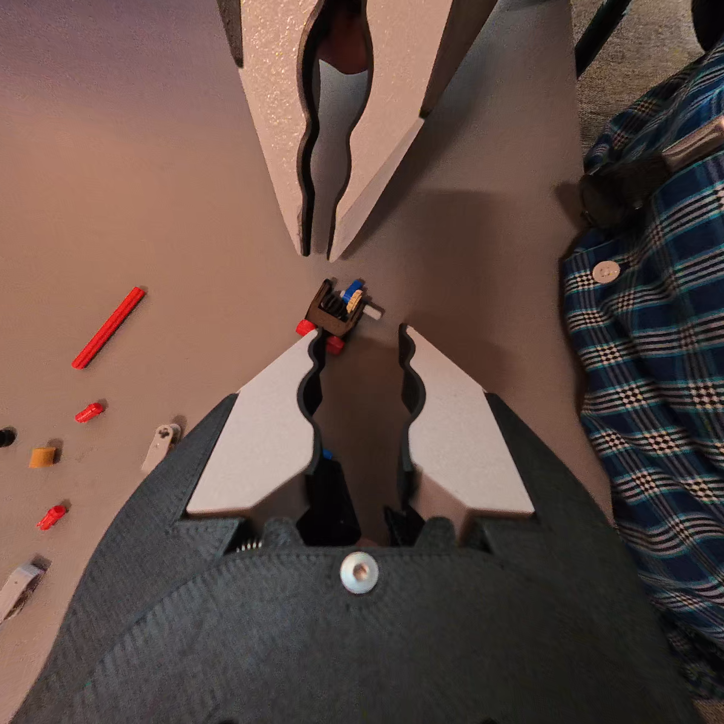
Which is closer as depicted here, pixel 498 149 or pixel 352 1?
pixel 352 1

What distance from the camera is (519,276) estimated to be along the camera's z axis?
0.166 metres

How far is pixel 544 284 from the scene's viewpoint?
6.55 inches

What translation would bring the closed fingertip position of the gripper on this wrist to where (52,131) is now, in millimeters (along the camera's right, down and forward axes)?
(-170, -111, 15)

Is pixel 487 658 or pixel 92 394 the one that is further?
pixel 92 394

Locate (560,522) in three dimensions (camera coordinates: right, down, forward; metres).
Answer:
(0.039, 0.032, 0.060)

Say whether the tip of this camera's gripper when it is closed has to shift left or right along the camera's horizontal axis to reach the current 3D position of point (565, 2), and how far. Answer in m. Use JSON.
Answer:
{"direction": "right", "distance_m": 0.130}

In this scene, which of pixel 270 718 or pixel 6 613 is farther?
pixel 6 613

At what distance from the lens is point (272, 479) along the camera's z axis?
0.068 m

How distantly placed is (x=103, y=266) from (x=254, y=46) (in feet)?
0.416

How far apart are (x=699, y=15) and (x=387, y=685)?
0.353 meters

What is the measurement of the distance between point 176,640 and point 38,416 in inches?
6.47

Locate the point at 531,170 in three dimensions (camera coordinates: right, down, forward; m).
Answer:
(0.099, -0.111, 0.176)

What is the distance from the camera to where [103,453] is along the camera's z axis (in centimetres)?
14.3

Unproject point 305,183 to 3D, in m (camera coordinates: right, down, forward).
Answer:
(-0.022, -0.070, 0.120)

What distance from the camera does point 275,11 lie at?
9.2 cm

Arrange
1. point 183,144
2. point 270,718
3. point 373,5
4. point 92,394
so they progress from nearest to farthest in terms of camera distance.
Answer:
point 270,718 < point 373,5 < point 92,394 < point 183,144

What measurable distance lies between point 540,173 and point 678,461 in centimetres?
16.0

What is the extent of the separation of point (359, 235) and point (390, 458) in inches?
4.67

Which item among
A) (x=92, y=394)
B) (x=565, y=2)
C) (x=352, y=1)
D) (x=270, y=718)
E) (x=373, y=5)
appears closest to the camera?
(x=270, y=718)

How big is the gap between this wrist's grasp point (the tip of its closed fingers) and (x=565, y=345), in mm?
109

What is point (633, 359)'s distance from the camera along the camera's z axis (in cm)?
13.0

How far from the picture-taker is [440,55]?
95mm

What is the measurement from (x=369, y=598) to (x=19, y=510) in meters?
0.185

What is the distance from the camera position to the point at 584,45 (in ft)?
1.382

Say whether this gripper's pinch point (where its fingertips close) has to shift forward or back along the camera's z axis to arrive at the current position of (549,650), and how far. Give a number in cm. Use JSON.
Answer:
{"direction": "back", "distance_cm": 11.0}

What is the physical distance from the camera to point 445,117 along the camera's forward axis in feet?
0.588
